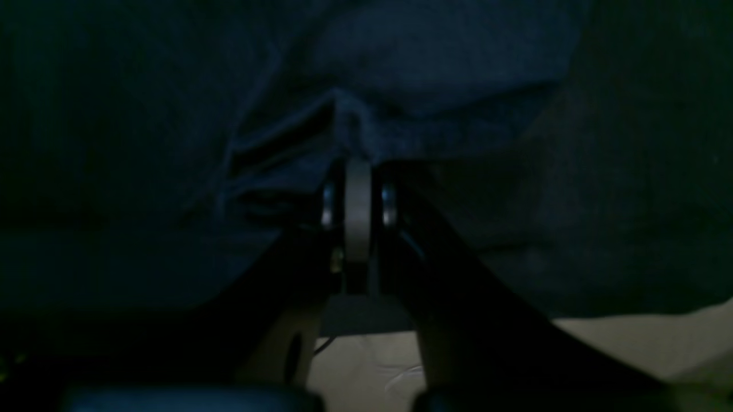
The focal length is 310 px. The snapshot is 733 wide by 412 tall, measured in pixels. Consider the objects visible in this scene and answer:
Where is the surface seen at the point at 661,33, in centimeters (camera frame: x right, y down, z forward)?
(10.6, -6.2, 11.1)

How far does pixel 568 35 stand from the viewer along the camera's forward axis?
0.383ft

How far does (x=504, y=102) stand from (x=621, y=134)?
4.8cm

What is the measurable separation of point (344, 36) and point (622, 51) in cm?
10.6

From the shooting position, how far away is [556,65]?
4.77 inches

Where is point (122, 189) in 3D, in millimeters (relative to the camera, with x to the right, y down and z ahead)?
(-148, -10, 188)

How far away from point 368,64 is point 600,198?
116mm

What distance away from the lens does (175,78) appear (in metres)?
0.156

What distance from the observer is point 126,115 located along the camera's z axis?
0.559 feet

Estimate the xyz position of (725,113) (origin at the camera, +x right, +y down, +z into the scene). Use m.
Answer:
(0.135, -0.035, 0.116)

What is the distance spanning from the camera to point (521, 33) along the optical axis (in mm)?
119

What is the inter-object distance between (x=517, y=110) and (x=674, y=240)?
9.2 centimetres

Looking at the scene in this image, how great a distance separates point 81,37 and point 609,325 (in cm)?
30.7

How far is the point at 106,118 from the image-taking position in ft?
0.572

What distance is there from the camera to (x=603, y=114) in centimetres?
12.4

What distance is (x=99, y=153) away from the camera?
184mm

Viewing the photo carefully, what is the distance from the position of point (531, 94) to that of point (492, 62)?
0.021 m

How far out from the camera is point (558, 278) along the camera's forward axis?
15.2 centimetres
